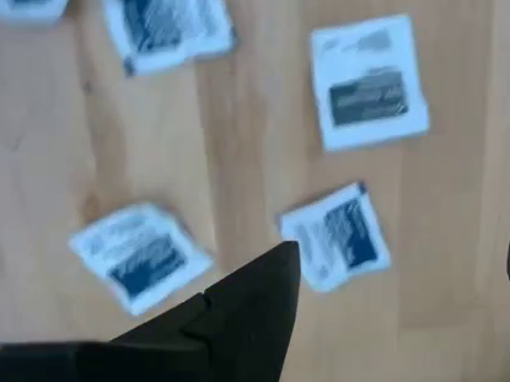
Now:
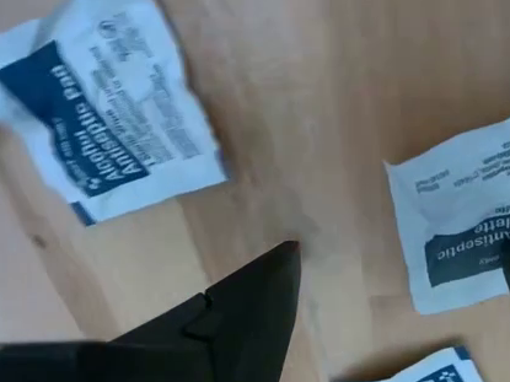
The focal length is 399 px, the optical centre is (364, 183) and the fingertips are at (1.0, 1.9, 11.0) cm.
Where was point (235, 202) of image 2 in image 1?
[231, 68]
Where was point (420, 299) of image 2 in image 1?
[327, 136]
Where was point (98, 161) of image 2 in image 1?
[151, 30]
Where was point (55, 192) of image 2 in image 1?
[116, 48]
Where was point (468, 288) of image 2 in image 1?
[357, 129]
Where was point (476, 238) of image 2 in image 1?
[360, 93]
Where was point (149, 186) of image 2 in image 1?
[180, 49]
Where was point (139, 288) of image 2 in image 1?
[152, 131]
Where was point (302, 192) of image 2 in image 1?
[271, 63]
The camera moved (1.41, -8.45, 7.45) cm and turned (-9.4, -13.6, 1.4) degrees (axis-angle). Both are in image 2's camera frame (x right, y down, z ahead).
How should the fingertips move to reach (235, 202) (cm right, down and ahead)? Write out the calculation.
Match in image 1: (231, 68)
Lens distortion: small
With the camera's turn undone = (231, 68) rotated by (9.4, 13.6, -1.4) degrees = (322, 3)
Parallax in y = 3 − 202 = -199 px
Pixels from centre = 3 − 183 = -180 px
Depth = (focal length × move down − pixels from centre × move ahead) / parallax = (399 × (-8.45) − (-180) × 7.45) / (-199) = (-3371.55 − (-1341)) / (-199) = -2030.55 / (-199) = 10.2 cm
Right of the camera = (x − centre x) × depth / focal length = (235 − 364) × 10.2 / 399 = -3.3 cm
Down from the camera = (y − centre y) × depth / focal length = (202 − 183) × 10.2 / 399 = 0.5 cm
From the fingertips = (right, down, depth) − fingertips = (-3.3, 0.5, 10.2) − (1.0, 1.9, 11.0) = (-4.3, -1.4, -0.8) cm
If I closed now, would that point be between the fingertips? maybe
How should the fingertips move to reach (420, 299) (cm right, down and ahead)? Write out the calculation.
Match in image 1: (327, 136)
Lens distortion: small
With the camera's turn undone = (327, 136) rotated by (9.4, 13.6, -1.4) degrees = (421, 67)
Parallax in y = 67 − 299 = -232 px
Pixels from centre = 67 − 183 = -116 px
Depth = (focal length × move down − pixels from centre × move ahead) / parallax = (399 × (-8.45) − (-116) × 7.45) / (-232) = (-3371.55 − (-864.2)) / (-232) = -2507.35 / (-232) = 10.8 cm
Right of the camera = (x − centre x) × depth / focal length = (420 − 364) × 10.8 / 399 = 1.5 cm
Down from the camera = (y − centre y) × depth / focal length = (299 − 183) × 10.8 / 399 = 3.1 cm
From the fingertips = (right, down, depth) − fingertips = (1.5, 3.1, 10.8) − (1.0, 1.9, 11.0) = (0.5, 1.2, -0.2) cm
If I closed now, would that point be between the fingertips? maybe
